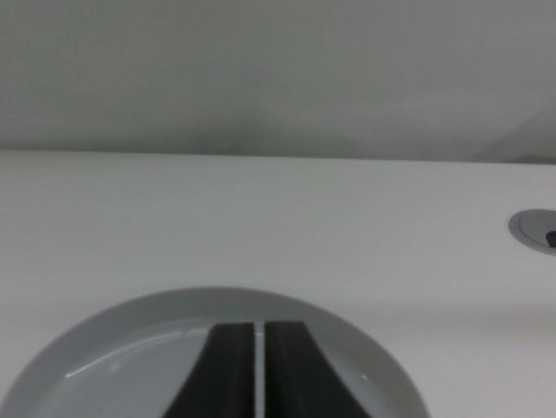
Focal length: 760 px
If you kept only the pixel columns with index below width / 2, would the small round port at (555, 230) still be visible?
no
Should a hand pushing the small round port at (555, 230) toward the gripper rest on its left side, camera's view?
no
